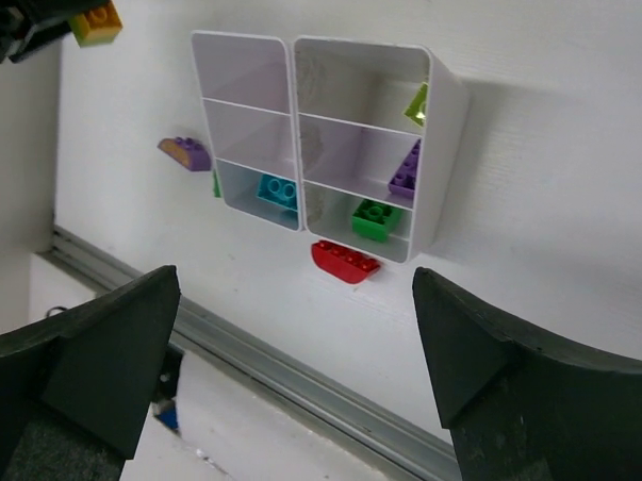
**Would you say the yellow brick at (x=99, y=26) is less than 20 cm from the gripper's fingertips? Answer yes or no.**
No

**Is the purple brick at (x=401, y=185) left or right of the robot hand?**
Easy: right.

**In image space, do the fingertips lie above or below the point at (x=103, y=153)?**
In the image, the fingertips are below the point at (x=103, y=153).

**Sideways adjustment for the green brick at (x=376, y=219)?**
6.2 cm to the right, roughly.

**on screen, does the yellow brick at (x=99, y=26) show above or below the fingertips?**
The yellow brick at (x=99, y=26) appears above the fingertips in the image.

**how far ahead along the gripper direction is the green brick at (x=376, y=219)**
About 15.5 cm.

